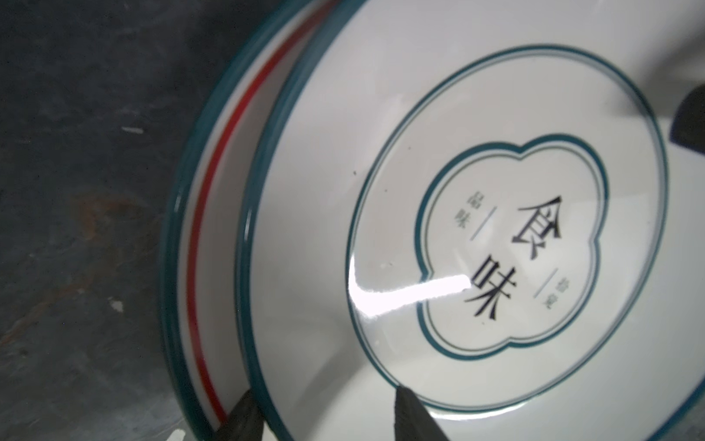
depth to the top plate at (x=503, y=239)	120 millimeters
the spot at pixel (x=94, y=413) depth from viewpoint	92 millimeters
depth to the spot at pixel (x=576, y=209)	127 millimeters
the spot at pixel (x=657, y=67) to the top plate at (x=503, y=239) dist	73 millimeters
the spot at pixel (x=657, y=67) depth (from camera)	112 millimeters
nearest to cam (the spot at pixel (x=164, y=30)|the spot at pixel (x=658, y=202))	the spot at pixel (x=164, y=30)
